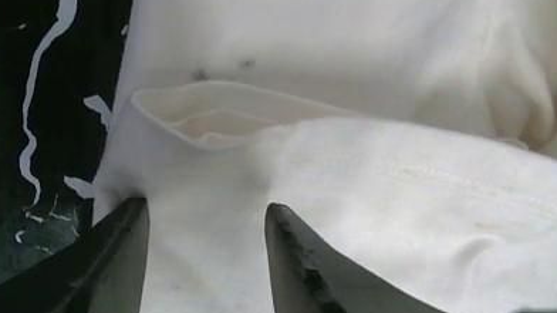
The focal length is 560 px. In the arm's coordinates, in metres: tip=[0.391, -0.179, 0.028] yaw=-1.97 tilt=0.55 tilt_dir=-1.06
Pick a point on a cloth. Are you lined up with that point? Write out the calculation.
Cloth: pixel (398, 33)
Where the gripper would land: (202, 213)
Offset right in the image ≈ 0.057 m
Offset up in the image ≈ 0.045 m
Image right, in the arm's axes = (cos(yaw), sin(yaw)) = (cos(-1.97), sin(-1.97)) = (-0.389, -0.921)
Image up, in the arm's axes = (-sin(yaw), cos(yaw)) = (0.921, -0.389)
Move = offset right × image right + offset up × image up = 0.057 × (-0.389, -0.921) + 0.045 × (0.921, -0.389) = (0.019, -0.070) m
Goal = tip + move = (0.391, -0.179) + (0.019, -0.070) = (0.410, -0.249) m
Length of the move = √(0.019² + (-0.070)²) = 0.073 m
Lined up (within 0.02 m)? 0.073 ≥ 0.02, so no
